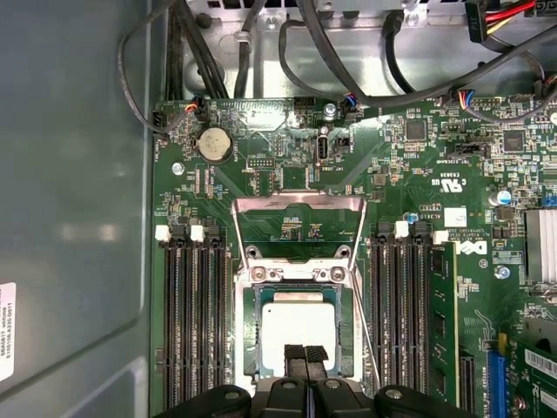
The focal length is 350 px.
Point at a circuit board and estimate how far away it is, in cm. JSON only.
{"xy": [422, 171], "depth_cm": 20.8}
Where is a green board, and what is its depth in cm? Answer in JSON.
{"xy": [405, 161], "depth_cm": 20.9}
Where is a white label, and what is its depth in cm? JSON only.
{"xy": [6, 289], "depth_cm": 10.9}
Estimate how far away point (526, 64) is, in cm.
21.8
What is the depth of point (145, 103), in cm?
21.0
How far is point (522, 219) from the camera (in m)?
0.20
